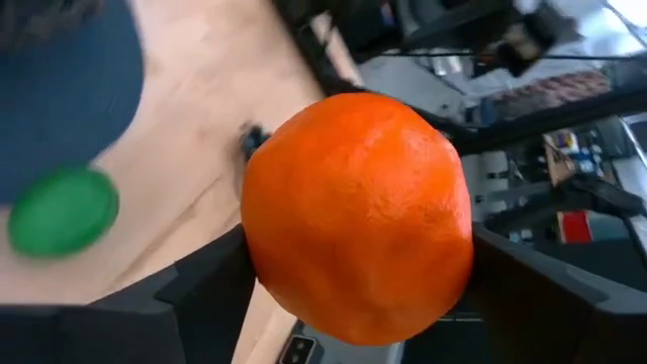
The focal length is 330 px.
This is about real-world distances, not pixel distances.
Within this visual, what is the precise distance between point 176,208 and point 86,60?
17.6cm

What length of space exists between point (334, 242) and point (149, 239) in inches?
12.94

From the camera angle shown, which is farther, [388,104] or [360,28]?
[360,28]

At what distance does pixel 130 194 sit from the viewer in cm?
33.9

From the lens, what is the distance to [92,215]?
257 mm

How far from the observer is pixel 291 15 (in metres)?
0.600

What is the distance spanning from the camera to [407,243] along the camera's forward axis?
0.260 feet

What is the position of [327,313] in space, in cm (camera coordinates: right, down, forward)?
(0.0, 3.4, 8.6)

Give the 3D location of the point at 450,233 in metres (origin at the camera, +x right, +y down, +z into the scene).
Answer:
(0.031, 0.012, 0.082)

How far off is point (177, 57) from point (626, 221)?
2.661 ft

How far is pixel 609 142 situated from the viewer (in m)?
4.561

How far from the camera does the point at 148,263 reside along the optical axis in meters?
0.338

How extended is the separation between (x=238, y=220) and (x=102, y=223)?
0.186 m

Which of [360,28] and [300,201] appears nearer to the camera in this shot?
[300,201]

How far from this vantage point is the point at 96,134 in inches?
12.72

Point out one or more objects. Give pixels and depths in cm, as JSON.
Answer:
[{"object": "lime", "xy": [62, 210], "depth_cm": 24.2}, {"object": "orange", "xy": [356, 218], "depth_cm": 7.7}]

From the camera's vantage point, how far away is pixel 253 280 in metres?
0.101
